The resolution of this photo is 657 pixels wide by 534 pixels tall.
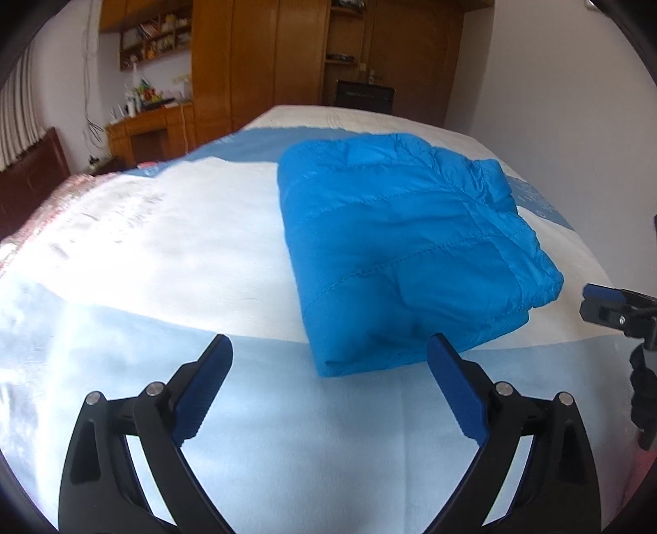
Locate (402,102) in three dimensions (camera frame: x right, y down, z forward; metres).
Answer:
(0.765, -1.736, 2.145)

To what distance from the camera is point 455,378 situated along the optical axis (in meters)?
0.077

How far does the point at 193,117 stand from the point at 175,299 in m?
2.265

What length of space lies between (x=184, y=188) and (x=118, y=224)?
138 mm

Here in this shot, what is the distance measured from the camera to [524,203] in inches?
20.57

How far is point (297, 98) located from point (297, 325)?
203.4 cm

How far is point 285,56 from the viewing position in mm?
1407

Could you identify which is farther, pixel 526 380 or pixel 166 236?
pixel 166 236

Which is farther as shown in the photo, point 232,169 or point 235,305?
point 232,169

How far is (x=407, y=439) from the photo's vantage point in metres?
0.141

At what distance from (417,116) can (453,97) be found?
480mm

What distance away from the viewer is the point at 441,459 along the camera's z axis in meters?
0.128

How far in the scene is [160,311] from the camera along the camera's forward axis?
21.0 centimetres

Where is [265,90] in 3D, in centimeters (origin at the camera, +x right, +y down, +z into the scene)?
(-50.8, -142.1, 161.0)

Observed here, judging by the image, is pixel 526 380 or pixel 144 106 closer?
pixel 526 380

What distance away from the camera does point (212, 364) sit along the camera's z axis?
93 millimetres

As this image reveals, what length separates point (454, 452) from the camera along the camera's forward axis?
0.427 feet
